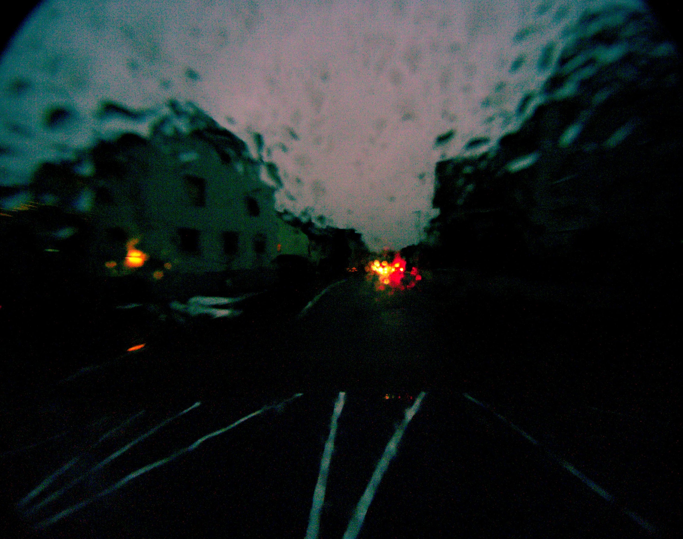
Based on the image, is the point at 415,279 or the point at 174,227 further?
the point at 415,279

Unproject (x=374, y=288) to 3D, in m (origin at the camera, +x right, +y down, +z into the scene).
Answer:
(2.28, 1.15, 17.11)

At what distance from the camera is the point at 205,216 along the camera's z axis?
12181mm

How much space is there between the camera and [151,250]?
9.93 meters

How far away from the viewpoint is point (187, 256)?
37.1ft

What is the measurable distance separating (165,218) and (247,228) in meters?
4.68

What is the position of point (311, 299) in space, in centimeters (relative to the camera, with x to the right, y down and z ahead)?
(-164, 142, 1245)

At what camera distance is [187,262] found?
11.3 meters

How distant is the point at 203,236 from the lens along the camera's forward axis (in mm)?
12120

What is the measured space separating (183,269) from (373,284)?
14264 mm

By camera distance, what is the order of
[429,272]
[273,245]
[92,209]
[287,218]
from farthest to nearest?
[287,218]
[429,272]
[273,245]
[92,209]

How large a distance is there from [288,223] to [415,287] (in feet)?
71.6

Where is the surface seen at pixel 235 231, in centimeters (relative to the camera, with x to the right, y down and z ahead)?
(-622, -236, 1394)

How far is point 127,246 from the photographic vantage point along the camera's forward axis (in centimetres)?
1015

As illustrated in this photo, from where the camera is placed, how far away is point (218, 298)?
10.4m

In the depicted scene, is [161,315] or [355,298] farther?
[355,298]

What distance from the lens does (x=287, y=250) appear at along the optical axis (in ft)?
109

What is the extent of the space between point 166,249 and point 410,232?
25695mm

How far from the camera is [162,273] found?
10297 millimetres

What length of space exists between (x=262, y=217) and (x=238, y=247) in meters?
3.04

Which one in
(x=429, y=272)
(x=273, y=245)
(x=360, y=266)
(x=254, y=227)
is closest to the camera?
(x=254, y=227)

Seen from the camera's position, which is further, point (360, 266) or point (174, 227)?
point (360, 266)

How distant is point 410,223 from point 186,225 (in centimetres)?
2454
